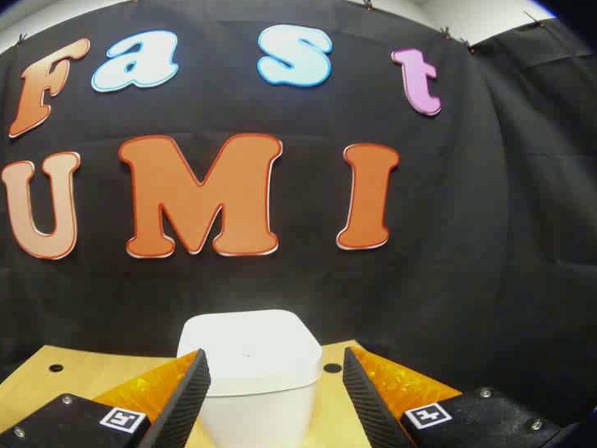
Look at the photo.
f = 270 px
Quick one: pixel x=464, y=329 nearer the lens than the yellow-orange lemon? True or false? No yellow-orange lemon in view, so I can't say.
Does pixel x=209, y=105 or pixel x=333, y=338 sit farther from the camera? pixel x=333, y=338
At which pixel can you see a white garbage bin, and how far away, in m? x=257, y=377, 0.256 m
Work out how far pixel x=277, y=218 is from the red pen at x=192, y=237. I can't tell, because I don't see any red pen.
